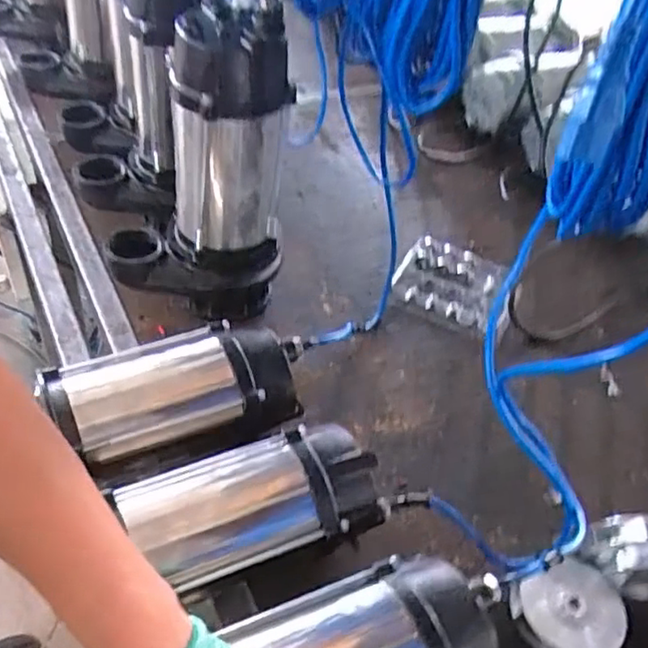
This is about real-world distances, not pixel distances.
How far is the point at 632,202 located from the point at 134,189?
657 millimetres

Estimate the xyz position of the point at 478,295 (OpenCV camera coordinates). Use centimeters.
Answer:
(21.7, -3.7, 94.5)

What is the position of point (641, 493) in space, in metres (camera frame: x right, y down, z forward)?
(0.378, 0.209, 0.788)

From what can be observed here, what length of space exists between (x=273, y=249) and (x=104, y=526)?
1.673ft

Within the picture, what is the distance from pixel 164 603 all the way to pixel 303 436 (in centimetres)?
23.1

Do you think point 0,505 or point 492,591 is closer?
point 0,505

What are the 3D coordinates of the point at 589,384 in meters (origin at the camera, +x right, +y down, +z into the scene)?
(0.340, 0.083, 0.857)

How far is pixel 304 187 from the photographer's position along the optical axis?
3.487 feet

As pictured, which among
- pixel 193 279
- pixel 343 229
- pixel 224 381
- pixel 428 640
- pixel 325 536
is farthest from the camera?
pixel 343 229

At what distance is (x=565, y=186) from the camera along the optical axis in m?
0.50

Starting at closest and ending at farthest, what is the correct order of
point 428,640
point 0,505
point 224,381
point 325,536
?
point 0,505
point 428,640
point 325,536
point 224,381

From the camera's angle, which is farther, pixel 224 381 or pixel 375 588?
pixel 224 381

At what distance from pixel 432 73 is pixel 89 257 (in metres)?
0.54

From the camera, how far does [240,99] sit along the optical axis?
25.33 inches

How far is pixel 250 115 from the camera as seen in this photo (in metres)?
0.67

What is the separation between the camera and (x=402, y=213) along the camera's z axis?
1072mm

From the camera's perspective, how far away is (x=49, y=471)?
33.7 cm

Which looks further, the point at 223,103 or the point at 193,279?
the point at 193,279

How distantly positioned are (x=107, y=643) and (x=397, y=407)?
1.660 feet

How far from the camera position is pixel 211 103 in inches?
25.90

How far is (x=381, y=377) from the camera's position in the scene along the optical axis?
0.82 meters

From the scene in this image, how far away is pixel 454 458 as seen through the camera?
730mm

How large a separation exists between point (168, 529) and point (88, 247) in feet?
1.87
